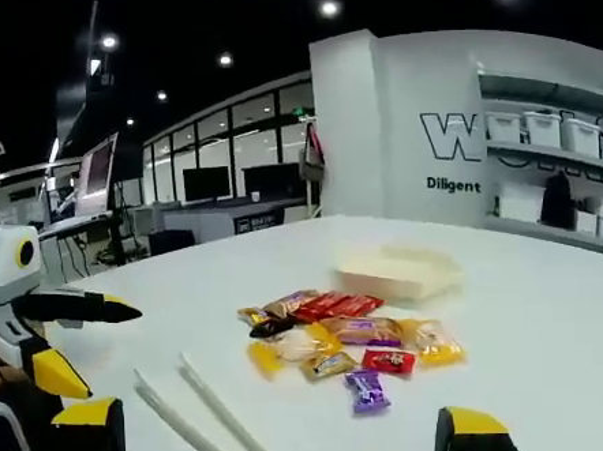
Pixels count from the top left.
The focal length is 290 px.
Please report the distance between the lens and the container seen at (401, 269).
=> In camera coordinates, the container seen at (401, 269) has a depth of 18.2 inches.
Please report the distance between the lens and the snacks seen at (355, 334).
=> In camera coordinates, the snacks seen at (355, 334) has a depth of 10.2 inches.
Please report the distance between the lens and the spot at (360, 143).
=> In camera coordinates, the spot at (360, 143) has a depth of 104.1 inches.
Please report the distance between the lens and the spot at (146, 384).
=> In camera coordinates, the spot at (146, 384) has a depth of 7.3 inches.
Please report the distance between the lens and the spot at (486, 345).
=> In camera coordinates, the spot at (486, 345) has a depth of 9.3 inches.
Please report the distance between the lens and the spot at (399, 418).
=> In camera coordinates, the spot at (399, 418) has a depth of 6.2 inches.
